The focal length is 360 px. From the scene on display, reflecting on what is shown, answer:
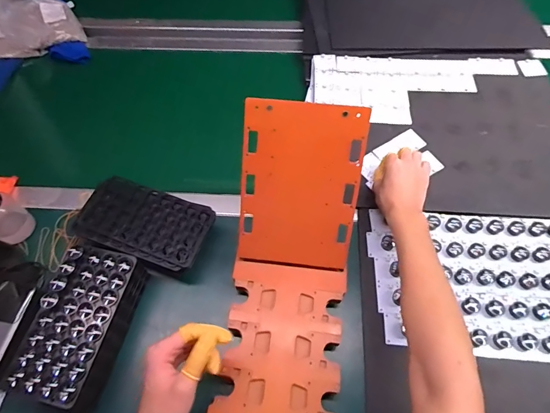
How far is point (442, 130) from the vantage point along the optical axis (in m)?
0.710

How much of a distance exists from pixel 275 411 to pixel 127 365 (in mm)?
229

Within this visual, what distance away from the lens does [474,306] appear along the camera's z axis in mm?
546

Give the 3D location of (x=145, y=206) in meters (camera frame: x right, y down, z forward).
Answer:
(-0.207, 0.000, 0.575)

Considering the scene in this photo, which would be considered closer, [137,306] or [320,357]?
[320,357]

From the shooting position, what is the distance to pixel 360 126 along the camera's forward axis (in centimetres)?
47.1

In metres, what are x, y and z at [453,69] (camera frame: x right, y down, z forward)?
(0.376, -0.289, 0.777)

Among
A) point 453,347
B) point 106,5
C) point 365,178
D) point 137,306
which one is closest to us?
point 453,347

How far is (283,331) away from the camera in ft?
1.675

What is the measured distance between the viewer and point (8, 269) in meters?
0.543

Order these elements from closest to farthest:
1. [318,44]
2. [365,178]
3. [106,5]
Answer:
[365,178] < [318,44] < [106,5]

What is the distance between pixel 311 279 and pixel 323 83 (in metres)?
0.428

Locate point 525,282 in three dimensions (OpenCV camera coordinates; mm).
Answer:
(382, 116, 575)

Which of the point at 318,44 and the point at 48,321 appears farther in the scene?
the point at 318,44

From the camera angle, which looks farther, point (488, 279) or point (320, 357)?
point (488, 279)

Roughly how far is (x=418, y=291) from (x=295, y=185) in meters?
0.201

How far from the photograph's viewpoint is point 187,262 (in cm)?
53.3

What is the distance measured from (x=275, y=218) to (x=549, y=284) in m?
0.429

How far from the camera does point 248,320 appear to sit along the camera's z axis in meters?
0.515

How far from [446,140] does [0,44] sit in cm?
99.8

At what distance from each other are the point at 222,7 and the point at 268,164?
3.134 feet

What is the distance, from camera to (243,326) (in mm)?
510

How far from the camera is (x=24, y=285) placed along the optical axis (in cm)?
52.1
